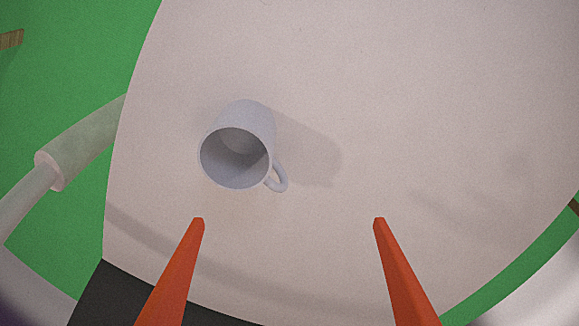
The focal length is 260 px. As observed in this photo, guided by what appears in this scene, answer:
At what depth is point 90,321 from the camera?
1.194 feet

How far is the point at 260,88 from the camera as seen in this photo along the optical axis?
27.8 centimetres

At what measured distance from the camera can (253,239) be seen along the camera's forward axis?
0.40 metres

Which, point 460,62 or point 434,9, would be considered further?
point 460,62

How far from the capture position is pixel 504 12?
8.21 inches

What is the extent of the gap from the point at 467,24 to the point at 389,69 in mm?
125

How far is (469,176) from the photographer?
0.34 metres

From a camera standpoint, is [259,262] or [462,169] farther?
[259,262]

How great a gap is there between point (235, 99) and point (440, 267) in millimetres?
531

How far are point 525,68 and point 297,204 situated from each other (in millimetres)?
409

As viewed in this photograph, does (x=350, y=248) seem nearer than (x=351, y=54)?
No

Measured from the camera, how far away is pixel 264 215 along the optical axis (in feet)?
1.23

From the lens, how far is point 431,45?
245 millimetres

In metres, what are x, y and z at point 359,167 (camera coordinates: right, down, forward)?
(0.093, 0.007, 0.332)

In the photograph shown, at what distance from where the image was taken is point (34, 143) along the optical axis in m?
1.26

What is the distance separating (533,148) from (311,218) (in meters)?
0.43

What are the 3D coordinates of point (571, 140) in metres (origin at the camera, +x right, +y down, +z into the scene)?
(0.594, -0.047, 0.298)
